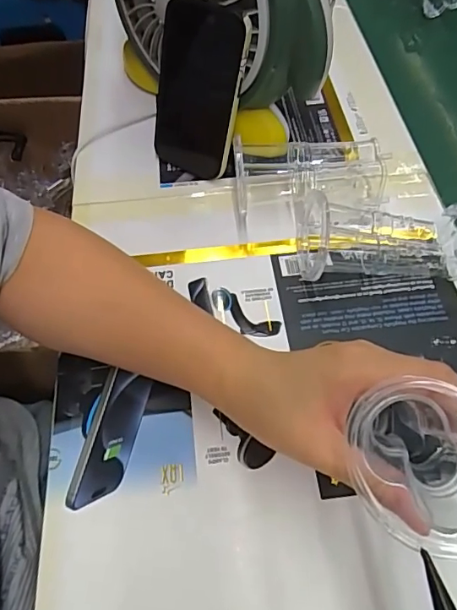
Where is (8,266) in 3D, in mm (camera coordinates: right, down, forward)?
(-153, -29, 333)

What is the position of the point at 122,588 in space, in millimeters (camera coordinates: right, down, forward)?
(-63, 162, 317)

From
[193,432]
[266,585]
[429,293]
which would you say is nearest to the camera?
[266,585]

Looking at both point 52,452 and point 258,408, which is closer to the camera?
point 258,408

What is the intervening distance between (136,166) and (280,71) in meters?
0.161

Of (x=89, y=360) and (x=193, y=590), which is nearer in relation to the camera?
(x=193, y=590)

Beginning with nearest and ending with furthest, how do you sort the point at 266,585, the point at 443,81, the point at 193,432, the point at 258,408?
1. the point at 258,408
2. the point at 266,585
3. the point at 193,432
4. the point at 443,81

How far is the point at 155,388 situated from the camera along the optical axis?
0.362 metres

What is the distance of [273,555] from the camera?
0.320 meters

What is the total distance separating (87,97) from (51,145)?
29.8cm

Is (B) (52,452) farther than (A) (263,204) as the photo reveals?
No

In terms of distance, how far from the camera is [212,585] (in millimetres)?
316

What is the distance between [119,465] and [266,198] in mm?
237

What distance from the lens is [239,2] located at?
0.345m

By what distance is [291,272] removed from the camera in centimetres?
40.7

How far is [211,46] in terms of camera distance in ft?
1.368

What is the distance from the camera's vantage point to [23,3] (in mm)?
1095

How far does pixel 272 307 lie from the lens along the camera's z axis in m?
0.394

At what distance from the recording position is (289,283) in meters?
0.403

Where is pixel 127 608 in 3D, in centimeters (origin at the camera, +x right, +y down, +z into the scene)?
(-5.9, 17.0, 31.3)

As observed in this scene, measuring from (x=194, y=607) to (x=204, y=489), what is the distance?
59 mm

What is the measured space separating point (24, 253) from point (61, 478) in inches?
5.89

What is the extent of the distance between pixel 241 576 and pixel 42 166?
680 millimetres
